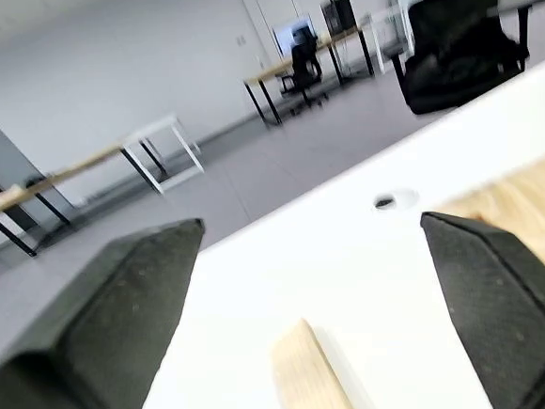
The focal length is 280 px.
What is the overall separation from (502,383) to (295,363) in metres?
0.212

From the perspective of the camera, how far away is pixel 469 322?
0.227ft

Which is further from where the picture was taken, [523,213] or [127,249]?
[523,213]

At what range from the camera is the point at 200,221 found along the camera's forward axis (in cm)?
9.8

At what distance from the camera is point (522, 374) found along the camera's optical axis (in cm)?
5.1

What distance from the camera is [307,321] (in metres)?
0.287

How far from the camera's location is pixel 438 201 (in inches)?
13.61

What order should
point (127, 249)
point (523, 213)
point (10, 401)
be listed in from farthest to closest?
1. point (523, 213)
2. point (127, 249)
3. point (10, 401)

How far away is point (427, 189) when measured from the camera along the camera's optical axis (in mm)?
379

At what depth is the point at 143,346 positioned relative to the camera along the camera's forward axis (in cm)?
6.6

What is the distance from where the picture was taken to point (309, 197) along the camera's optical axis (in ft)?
1.603

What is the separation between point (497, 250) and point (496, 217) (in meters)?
0.277

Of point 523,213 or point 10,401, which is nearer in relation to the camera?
point 10,401

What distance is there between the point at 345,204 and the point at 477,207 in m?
0.175

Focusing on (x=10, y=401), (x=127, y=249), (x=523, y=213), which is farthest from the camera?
(x=523, y=213)

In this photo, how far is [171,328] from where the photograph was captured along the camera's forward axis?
78 mm

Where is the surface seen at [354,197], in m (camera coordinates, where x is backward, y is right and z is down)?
(-0.435, 0.129, -0.010)

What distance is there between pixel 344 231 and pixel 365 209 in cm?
5.1

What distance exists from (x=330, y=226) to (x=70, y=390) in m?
0.372

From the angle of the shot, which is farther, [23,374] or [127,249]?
[127,249]

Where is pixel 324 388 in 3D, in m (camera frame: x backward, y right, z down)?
(-0.215, 0.041, 0.144)

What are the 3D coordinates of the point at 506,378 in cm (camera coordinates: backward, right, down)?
(-5.5, 5.0, 3.7)
